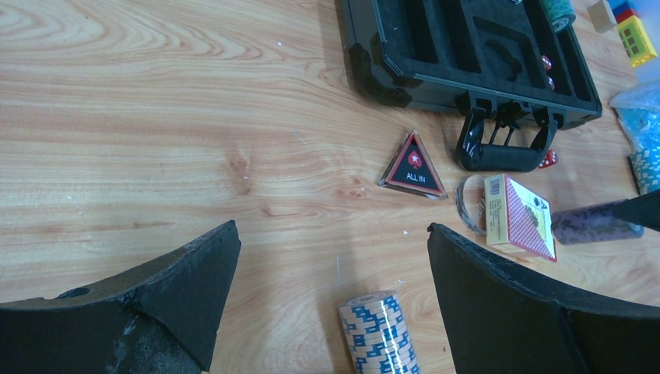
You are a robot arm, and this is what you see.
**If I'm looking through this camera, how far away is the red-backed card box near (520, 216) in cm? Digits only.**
30.3

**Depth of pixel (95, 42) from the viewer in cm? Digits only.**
20.5

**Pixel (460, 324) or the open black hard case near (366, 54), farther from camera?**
open black hard case near (366, 54)

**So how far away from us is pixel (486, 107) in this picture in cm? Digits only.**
30.1

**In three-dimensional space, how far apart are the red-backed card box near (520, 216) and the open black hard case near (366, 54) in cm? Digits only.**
19.8

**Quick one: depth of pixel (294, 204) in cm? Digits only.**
23.7

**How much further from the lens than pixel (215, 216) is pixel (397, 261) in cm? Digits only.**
5.5

